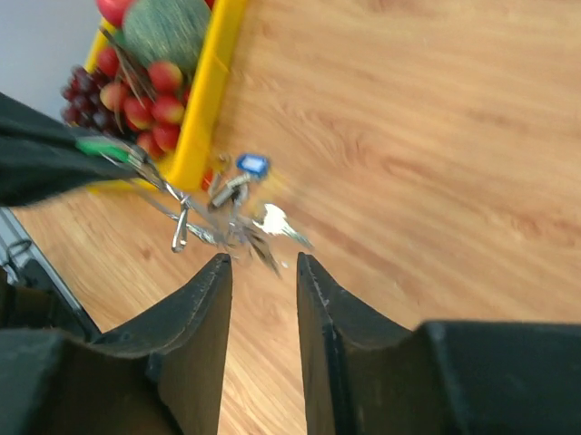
The depth at the blue-tagged key seen at (252, 164) is 46.7 cm.
Going straight from the blue-tagged key seen at (252, 164) to the green key seen at (101, 147) covers 28.8 cm.
Of the green key seen at (101, 147) and pixel (305, 224), the one in front from the camera's view is the green key seen at (101, 147).
In the comparison between pixel (470, 394) and pixel (467, 207), the closer to the camera is pixel (470, 394).
As the crow flies, pixel (470, 394) to pixel (36, 199) is 23.8 cm.
